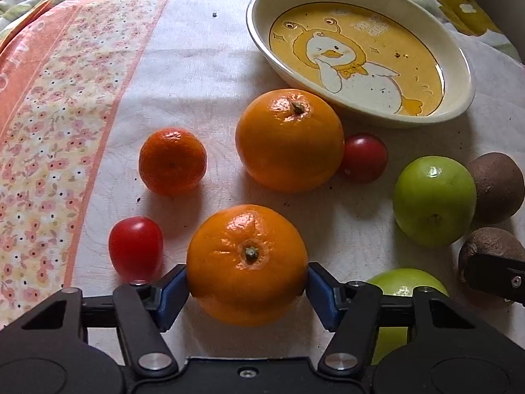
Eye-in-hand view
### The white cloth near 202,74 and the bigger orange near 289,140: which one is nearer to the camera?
the bigger orange

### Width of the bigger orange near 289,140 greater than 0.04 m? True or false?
true

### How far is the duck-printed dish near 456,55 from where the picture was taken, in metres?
0.217 m

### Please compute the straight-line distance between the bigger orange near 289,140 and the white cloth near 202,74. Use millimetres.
115 mm

